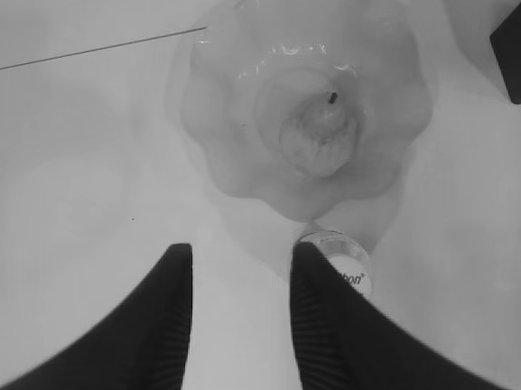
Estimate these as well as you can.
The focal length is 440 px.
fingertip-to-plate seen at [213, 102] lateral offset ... left: 0.02 metres
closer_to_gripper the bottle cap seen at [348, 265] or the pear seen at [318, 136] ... the bottle cap
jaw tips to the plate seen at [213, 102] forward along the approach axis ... 0.32 metres
